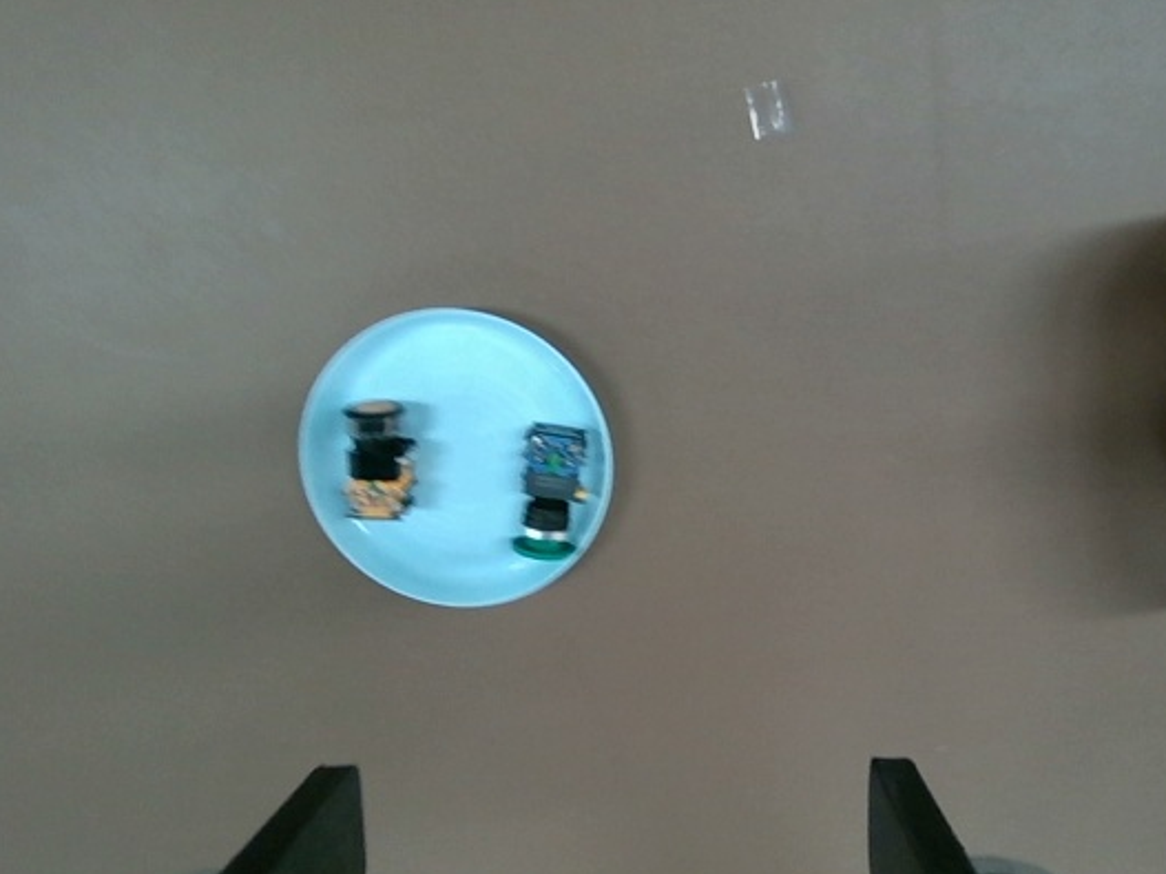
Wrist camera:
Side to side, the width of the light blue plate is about 18.6 cm.
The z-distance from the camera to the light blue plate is 51.4 cm.
